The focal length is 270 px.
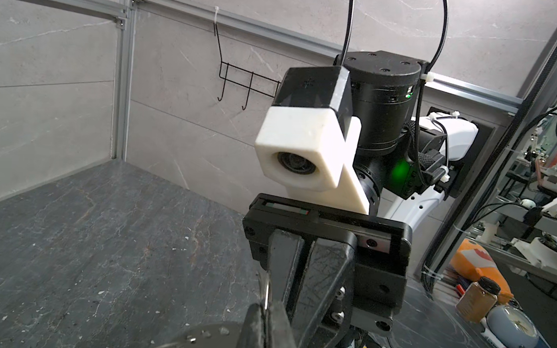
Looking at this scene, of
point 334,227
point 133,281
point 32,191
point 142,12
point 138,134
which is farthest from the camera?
point 138,134

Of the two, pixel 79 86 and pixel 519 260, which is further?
pixel 519 260

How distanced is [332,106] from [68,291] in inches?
21.81

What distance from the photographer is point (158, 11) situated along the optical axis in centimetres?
73.6

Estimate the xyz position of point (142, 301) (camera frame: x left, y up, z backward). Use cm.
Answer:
(24.5, -21.3, -47.5)

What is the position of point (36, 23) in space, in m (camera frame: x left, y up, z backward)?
(0.525, 0.305, -0.548)

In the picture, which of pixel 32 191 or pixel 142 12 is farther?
pixel 142 12

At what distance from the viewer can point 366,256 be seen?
0.540ft

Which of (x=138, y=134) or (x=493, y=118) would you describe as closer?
(x=493, y=118)

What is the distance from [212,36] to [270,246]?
0.713 metres

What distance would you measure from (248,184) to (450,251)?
0.575 meters

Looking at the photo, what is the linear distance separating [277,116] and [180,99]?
2.569 ft

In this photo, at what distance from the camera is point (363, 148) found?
0.666 ft

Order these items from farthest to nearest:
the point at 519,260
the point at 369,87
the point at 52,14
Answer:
the point at 519,260
the point at 52,14
the point at 369,87

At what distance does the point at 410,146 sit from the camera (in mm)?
244

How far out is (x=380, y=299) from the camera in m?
0.166

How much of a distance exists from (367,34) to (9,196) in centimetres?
89.8

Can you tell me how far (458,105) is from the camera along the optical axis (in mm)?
630

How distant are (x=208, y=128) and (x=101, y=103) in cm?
32.6

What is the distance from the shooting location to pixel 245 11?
684mm

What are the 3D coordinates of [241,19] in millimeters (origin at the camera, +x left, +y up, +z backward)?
(94, 365, -664)

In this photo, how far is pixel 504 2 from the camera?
56.2 cm

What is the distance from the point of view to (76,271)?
0.482m
